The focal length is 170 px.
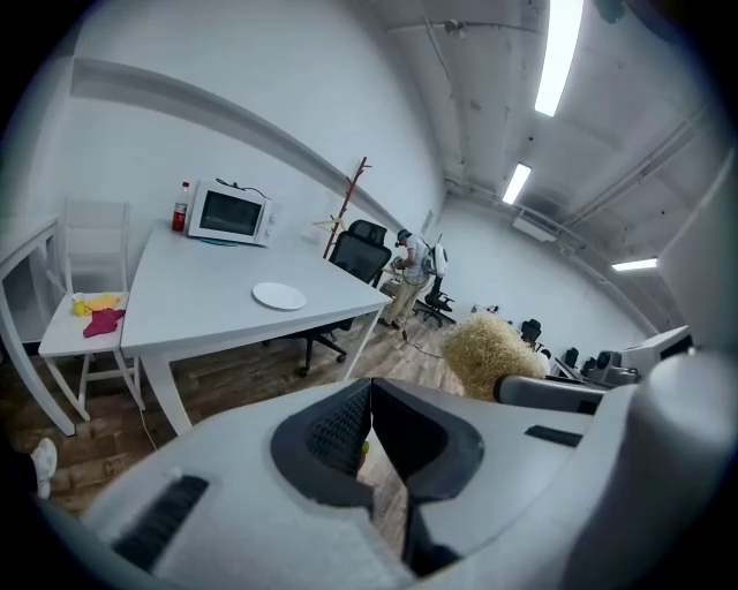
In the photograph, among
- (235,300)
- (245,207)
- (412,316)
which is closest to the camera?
(235,300)

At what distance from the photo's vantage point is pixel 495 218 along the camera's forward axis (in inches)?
135.88

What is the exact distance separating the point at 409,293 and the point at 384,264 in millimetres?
999

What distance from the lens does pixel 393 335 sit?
227.4 centimetres

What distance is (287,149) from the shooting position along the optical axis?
3.310ft

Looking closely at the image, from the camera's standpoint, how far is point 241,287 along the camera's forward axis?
421 millimetres

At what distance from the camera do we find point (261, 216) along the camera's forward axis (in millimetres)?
741

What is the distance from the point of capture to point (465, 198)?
372.5 cm

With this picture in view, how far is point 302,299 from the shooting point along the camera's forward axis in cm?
50.1

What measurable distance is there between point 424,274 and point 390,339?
0.915 metres

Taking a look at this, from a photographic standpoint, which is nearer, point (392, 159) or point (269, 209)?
point (269, 209)

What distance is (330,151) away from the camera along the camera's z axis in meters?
1.176

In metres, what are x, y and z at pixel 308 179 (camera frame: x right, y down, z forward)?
(-0.517, -0.991, 1.287)

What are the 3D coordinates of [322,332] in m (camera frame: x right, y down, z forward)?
(-0.305, 0.251, 1.104)

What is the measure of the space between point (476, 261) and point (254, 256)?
4400 mm

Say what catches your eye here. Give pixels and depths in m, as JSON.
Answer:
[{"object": "plate", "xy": [280, 296], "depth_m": 0.462}]

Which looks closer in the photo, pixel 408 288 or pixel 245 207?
pixel 245 207

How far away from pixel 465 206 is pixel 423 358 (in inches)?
152.69
